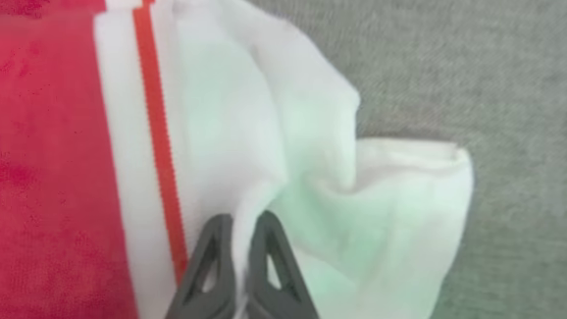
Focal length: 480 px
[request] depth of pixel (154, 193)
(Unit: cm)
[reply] 10.1 cm.
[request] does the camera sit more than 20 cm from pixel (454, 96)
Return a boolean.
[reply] False
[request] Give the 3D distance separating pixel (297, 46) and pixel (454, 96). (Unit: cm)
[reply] 4.5 cm.
